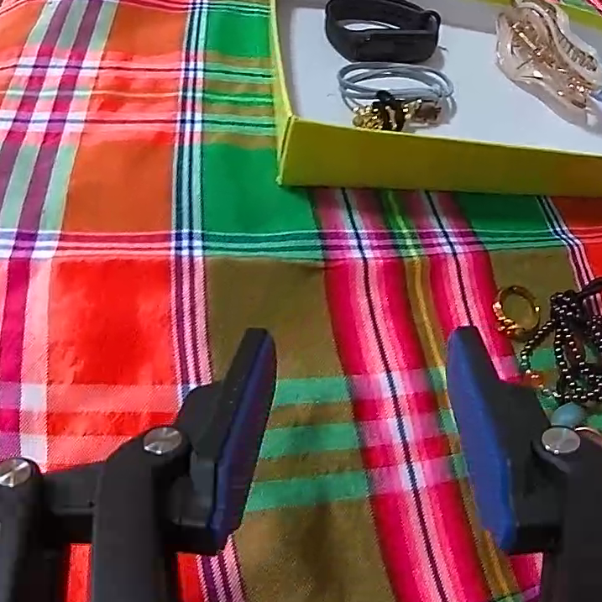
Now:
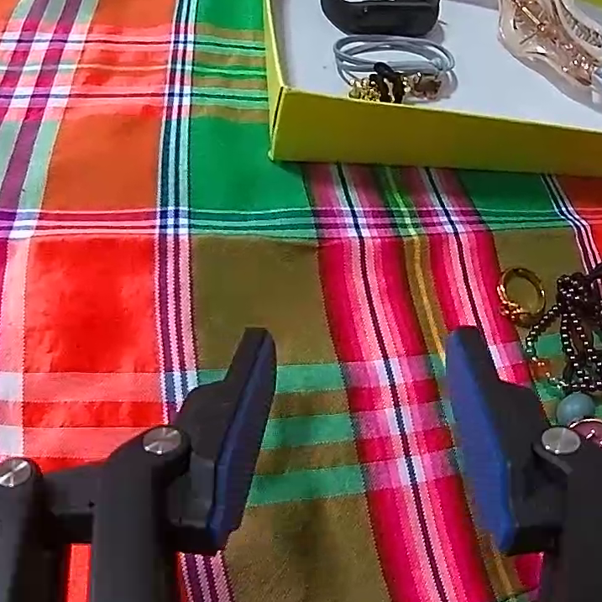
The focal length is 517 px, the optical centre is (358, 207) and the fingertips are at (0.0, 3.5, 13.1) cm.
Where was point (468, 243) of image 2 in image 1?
[465, 263]
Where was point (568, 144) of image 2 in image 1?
[563, 167]
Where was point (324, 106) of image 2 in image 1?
[329, 134]
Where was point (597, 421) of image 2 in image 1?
[589, 430]
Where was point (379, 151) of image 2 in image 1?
[382, 176]
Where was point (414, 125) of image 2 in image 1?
[415, 151]
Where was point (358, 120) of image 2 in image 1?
[361, 147]
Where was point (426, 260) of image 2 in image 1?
[427, 279]
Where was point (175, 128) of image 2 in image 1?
[187, 154]
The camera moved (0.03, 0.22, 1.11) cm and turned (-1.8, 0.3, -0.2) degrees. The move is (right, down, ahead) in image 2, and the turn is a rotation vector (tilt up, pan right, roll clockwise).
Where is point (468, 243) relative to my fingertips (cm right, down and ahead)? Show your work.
Match in image 1: (465, 263)
Lens distortion: small
With the camera's turn undone = (465, 263) rotated by (1.8, -0.3, 0.2) degrees = (462, 247)
Parallax in x = 462 - 468 = -6 px, too small to triangulate
Depth ≈ 18.7 cm
Right of the camera = (x - centre x) * depth / focal length = (468 - 358) * 18.7 / 517 = 4.0 cm
Down from the camera = (y - centre y) * depth / focal length = (243 - 207) * 18.7 / 517 = 1.3 cm
Offset = (right, down, depth) - fingertips = (4.0, 1.3, 18.7) - (0.0, 3.5, 13.1) = (4.0, -2.2, 5.6) cm
Is that point where the fingertips would close? no
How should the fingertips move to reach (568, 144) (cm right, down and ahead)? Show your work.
Match in image 1: (563, 167)
Lens distortion: too large to triangulate
Depth ≈ 20.8 cm
Right of the camera ≈ 9.0 cm
Down from the camera ≈ -2.7 cm
Offset = (right, down, depth) - fingertips = (9.0, -2.7, 20.8) - (0.0, 3.5, 13.1) = (9.0, -6.2, 7.7) cm
Is that point where the fingertips would close? no
